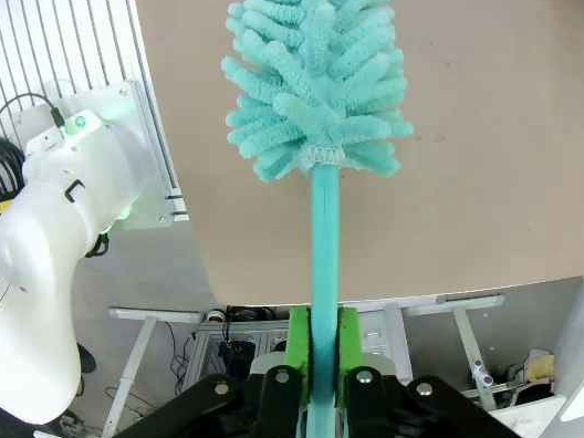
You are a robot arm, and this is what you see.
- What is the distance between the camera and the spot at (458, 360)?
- Somewhere near 72.8 in.
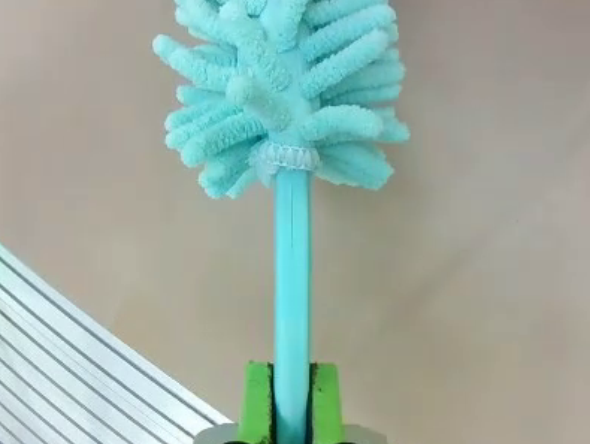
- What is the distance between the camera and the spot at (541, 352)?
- Somewhere near 12.5 in.
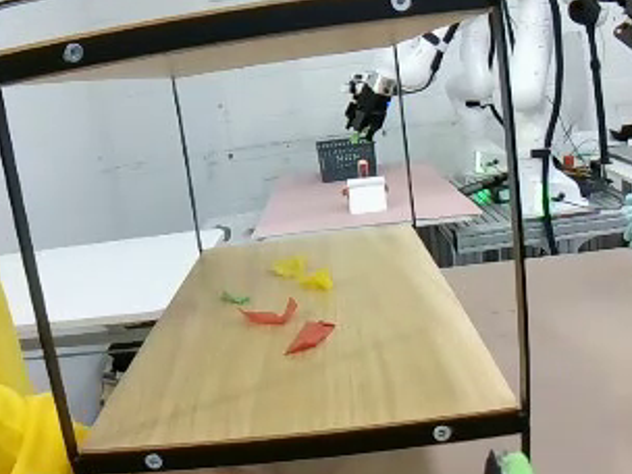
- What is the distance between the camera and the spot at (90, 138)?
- Somewhere near 130.8 in.
